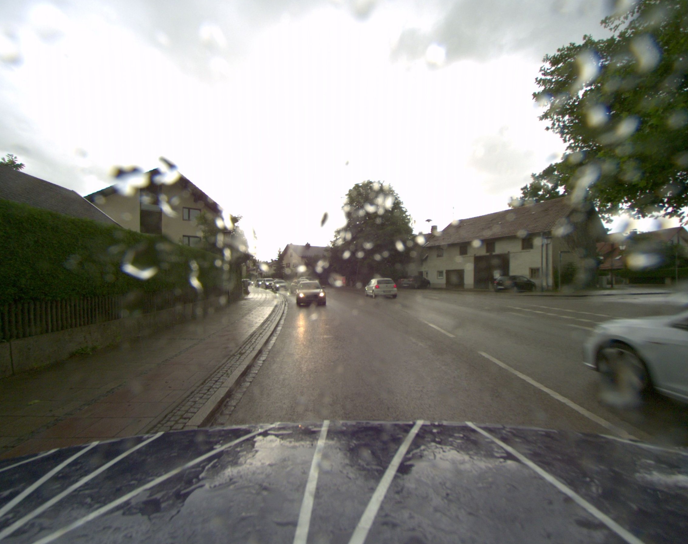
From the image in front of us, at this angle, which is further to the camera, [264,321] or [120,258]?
[264,321]

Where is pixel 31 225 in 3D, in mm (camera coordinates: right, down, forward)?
(-4955, -736, 4107)

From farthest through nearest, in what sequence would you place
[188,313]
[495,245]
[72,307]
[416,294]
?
[495,245] → [416,294] → [188,313] → [72,307]

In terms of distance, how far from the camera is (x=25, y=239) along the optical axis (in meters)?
3.95

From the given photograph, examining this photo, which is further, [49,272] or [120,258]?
[120,258]

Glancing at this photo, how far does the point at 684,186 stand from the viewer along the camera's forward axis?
11.5 meters

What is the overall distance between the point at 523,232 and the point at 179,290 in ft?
94.6

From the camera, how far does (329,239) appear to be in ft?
131

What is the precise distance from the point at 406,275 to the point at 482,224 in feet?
34.4

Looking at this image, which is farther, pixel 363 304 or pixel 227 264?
pixel 363 304

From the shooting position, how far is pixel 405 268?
37458 mm

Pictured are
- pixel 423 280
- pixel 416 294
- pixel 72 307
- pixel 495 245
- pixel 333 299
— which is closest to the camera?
pixel 72 307

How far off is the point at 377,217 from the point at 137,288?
104ft

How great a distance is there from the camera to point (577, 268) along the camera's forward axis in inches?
1012

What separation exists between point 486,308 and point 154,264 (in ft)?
45.1

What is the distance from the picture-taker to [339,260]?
40600mm

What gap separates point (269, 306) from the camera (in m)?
15.9

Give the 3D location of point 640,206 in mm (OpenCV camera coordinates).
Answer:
(10621, -2319, 10741)

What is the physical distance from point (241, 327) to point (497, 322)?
864 centimetres

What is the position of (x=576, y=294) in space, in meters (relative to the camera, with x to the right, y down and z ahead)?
(16.88, 1.64, 21.30)

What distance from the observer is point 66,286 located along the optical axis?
460 cm

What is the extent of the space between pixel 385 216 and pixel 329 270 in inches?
679

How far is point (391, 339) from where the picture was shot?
24.4ft
